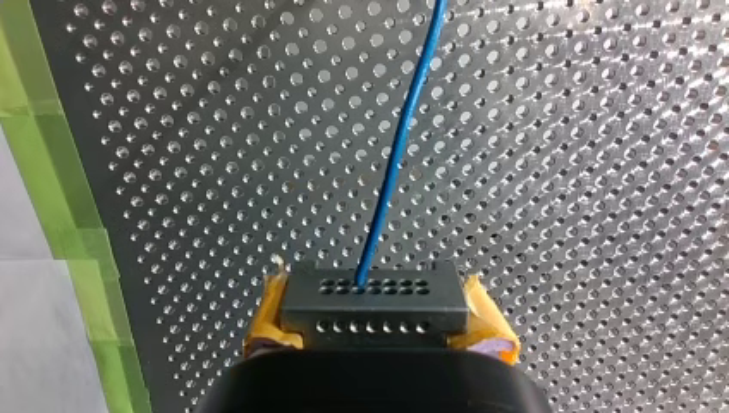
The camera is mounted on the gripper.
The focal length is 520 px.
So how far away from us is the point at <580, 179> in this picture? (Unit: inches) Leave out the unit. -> 15.7
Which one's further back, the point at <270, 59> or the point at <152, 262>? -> point at <152, 262>
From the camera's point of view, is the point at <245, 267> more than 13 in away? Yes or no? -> Yes
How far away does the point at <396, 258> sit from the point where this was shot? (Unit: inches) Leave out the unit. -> 16.8
